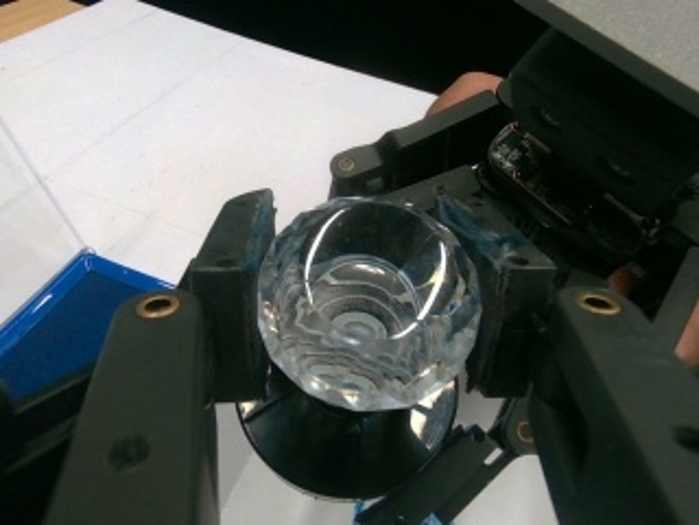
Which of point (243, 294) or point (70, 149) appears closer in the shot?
point (243, 294)

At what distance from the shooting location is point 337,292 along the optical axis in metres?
0.090

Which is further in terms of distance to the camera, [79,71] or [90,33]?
[90,33]

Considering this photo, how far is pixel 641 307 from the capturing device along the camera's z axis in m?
0.134

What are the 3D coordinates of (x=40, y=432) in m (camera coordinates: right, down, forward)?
(-0.045, 0.024, 0.066)

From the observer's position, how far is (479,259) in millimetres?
92

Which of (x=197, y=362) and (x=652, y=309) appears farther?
(x=652, y=309)

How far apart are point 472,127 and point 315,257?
0.085m

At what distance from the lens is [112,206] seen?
0.277 m

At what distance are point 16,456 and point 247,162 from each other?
292mm

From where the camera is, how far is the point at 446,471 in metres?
0.113

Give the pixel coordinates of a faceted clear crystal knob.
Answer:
(365, 300)

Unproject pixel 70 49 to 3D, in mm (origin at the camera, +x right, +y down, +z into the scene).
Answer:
(-242, -185, 396)

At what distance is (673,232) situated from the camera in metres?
0.128

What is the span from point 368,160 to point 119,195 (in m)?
0.201

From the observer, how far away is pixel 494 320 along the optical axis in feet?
0.282

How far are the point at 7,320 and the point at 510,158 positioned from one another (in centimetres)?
20.7

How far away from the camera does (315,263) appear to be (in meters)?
0.092
